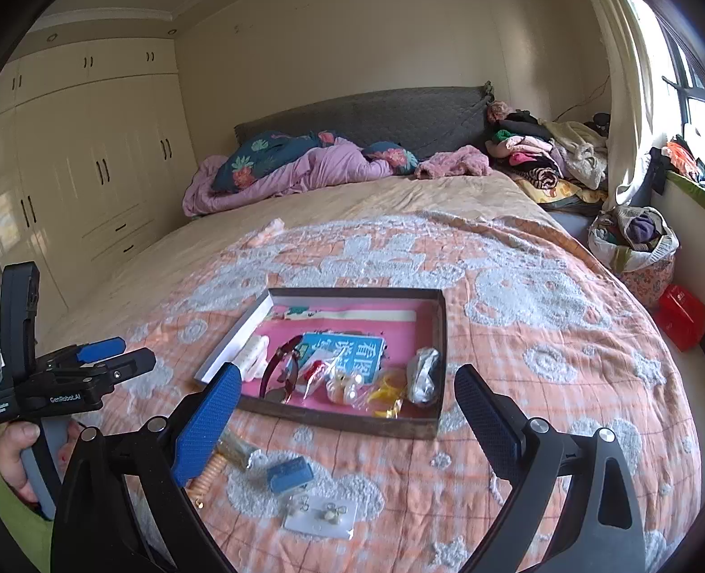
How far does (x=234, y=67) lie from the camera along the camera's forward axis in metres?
1.864

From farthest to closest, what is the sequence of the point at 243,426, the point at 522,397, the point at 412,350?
1. the point at 412,350
2. the point at 243,426
3. the point at 522,397

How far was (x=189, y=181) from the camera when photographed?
2.416 meters

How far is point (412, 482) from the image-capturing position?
205 millimetres

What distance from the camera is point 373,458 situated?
0.235m

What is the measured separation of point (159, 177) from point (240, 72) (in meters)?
1.281

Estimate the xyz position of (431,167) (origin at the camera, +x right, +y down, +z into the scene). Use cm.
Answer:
(41.4, -62.3, 131.6)

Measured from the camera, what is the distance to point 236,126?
2087mm

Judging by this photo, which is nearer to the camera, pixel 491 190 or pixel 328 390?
pixel 328 390

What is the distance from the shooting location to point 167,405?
0.305m

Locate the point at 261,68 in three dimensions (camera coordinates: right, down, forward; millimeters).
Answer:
(-826, -2015, 1848)

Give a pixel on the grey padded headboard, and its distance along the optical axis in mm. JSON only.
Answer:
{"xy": [363, 115], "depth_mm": 1798}

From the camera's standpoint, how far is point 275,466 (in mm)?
221

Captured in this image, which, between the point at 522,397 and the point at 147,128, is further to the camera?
the point at 147,128

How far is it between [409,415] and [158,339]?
0.501 m

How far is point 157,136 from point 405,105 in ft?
7.524

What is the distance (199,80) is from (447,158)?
8.655 feet

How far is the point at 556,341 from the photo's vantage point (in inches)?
11.92
